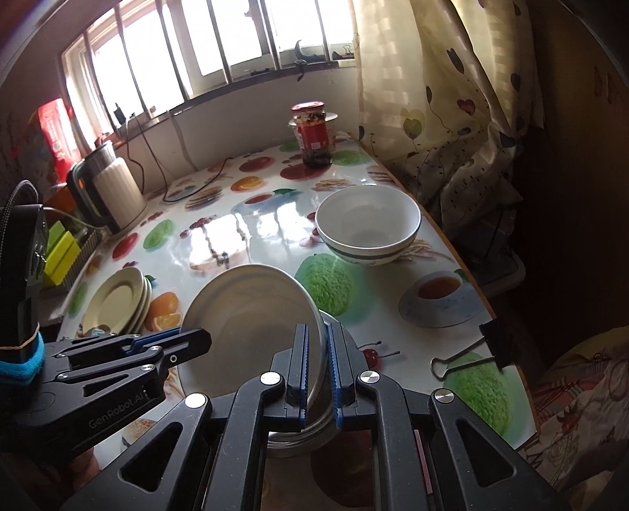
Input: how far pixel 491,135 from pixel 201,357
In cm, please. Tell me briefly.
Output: A straight line from pixel 491,135 to pixel 201,357 would be 63.0 cm long.
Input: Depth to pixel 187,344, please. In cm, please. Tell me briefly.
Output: From the viewpoint of this photo, pixel 187,344 is 13.1 cm away.
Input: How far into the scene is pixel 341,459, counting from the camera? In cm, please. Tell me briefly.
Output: The estimated depth of pixel 341,459 from the camera is 14.4 cm.
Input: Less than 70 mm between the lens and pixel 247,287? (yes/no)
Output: no
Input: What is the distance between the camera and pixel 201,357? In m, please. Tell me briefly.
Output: The distance between the lens and pixel 201,357 is 0.144 m.
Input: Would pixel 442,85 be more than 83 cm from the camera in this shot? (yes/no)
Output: no
